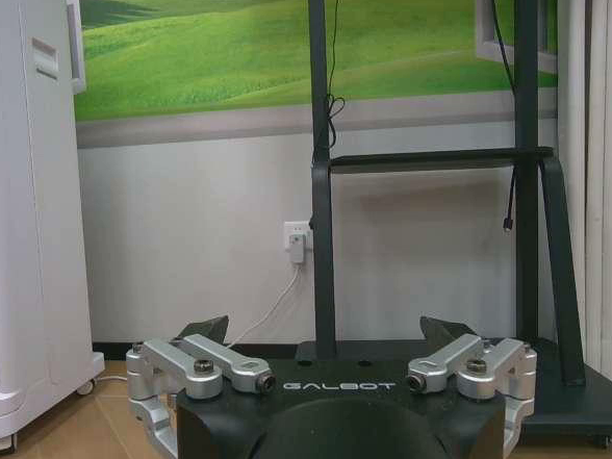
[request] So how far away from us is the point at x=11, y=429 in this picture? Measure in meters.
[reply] It's roughly 0.80m from the lens.
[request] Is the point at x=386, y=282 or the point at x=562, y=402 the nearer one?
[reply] Looks like the point at x=562, y=402.
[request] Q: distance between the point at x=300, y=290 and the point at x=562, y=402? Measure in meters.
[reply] It's about 0.70m.
